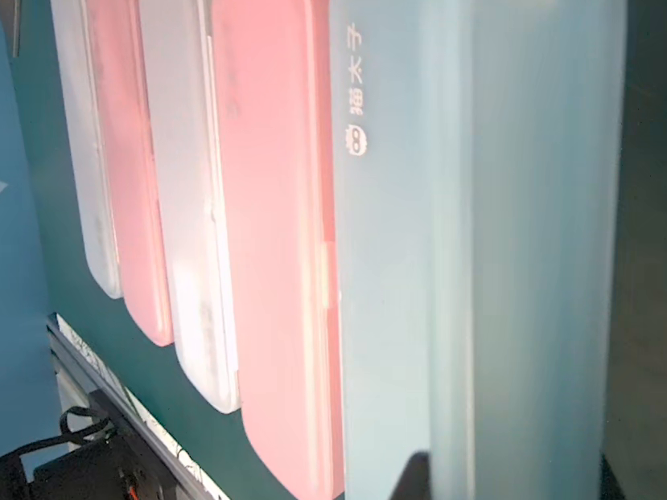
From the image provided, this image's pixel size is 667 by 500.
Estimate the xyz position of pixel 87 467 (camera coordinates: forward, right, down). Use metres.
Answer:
(0.557, -0.193, 0.165)

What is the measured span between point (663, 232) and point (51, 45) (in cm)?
54.7

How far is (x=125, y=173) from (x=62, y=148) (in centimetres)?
23.8

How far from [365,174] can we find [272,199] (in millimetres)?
61

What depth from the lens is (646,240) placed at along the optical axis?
119 millimetres

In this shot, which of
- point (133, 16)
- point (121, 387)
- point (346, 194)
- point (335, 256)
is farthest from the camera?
point (121, 387)

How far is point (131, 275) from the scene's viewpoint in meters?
0.412

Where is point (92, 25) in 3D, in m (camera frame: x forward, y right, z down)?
(0.371, -0.142, -0.131)

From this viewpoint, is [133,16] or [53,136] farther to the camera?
[53,136]

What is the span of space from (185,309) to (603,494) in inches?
11.04

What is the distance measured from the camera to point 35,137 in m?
0.671

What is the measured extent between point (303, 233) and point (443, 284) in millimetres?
161

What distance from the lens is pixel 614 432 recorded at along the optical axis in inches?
5.55

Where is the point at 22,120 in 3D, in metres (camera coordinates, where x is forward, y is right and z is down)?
(0.718, -0.336, -0.144)

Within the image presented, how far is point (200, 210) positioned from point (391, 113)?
155 millimetres

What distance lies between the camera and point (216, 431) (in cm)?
39.2

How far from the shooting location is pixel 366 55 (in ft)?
0.535

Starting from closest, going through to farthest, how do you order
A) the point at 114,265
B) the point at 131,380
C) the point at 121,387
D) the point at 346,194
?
1. the point at 346,194
2. the point at 114,265
3. the point at 131,380
4. the point at 121,387

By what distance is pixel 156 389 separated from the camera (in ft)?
1.582

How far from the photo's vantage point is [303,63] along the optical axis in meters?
0.193

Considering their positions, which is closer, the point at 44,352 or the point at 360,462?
the point at 360,462

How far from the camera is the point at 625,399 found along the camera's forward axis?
0.135 m

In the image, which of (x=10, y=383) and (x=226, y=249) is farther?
(x=10, y=383)
